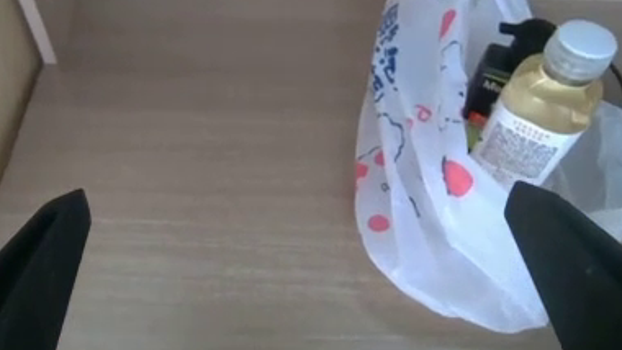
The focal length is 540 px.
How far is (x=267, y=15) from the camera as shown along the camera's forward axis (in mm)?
656

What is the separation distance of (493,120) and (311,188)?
162 millimetres

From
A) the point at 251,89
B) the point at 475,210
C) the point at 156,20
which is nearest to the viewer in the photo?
the point at 475,210

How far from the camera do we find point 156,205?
1.546 feet

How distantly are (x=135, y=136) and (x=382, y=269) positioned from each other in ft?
0.884

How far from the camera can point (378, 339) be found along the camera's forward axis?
1.382ft

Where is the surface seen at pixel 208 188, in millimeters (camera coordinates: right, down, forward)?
(-95, 13, 490)

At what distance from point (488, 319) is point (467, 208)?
85 millimetres

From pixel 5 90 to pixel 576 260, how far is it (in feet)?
1.744

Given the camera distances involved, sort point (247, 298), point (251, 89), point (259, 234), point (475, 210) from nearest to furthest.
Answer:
point (475, 210), point (247, 298), point (259, 234), point (251, 89)

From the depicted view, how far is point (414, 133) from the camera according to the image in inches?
17.15

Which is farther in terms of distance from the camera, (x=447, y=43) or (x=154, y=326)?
(x=447, y=43)

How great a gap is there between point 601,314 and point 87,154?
478mm

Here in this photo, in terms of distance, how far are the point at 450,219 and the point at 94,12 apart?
472 millimetres

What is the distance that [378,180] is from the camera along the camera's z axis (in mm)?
466

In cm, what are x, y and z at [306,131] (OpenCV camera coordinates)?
(-0.7, -4.1, 54.9)

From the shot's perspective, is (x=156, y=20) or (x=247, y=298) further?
(x=156, y=20)

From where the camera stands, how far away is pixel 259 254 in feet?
1.491

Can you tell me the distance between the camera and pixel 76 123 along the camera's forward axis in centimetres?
51.9

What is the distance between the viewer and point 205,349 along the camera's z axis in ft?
1.301

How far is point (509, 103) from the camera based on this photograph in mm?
420

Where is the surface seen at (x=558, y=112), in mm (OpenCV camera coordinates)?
(168, -42, 403)
